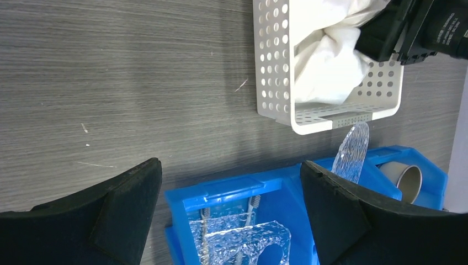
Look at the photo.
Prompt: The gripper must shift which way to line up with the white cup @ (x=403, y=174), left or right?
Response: right

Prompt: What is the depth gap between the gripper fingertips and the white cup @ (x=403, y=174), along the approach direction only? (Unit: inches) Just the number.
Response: 4.4

